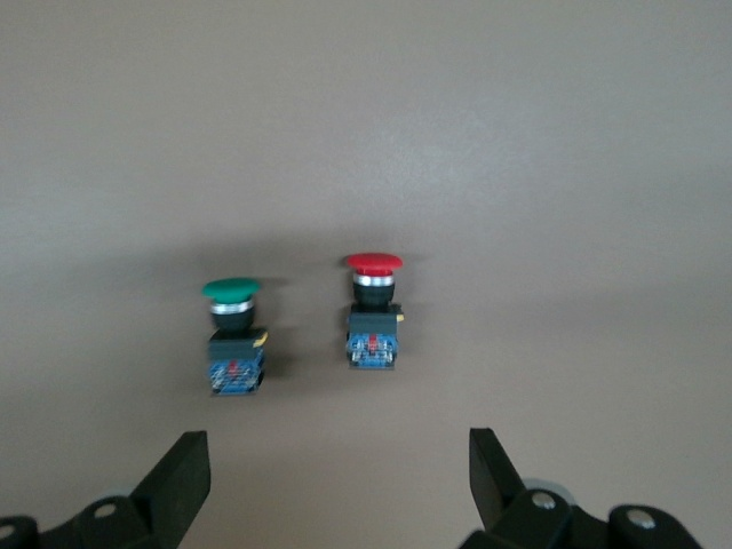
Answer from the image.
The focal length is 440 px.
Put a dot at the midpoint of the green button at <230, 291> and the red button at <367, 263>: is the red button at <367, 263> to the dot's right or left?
right

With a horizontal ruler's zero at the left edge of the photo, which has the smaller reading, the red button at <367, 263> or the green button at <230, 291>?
the green button

